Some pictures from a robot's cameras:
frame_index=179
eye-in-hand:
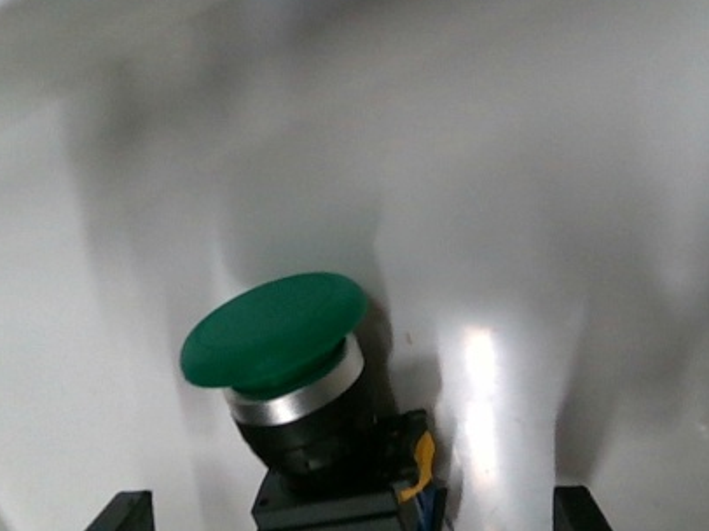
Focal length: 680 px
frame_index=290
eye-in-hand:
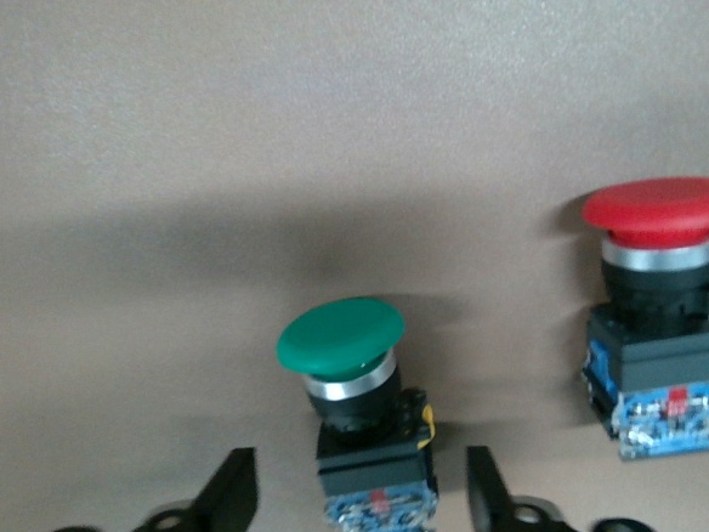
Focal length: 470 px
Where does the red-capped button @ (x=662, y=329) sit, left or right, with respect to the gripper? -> right
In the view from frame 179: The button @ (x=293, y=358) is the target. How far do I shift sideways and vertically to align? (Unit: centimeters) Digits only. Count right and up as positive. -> -0.9, 4.5
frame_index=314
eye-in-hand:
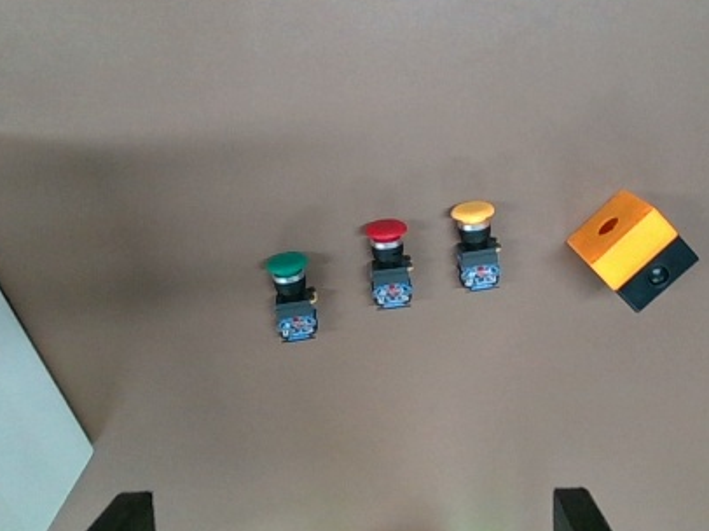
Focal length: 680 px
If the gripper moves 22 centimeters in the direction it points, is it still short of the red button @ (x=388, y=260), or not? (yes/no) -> Yes.
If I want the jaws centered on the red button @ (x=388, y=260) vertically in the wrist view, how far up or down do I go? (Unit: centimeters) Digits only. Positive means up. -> 0.3
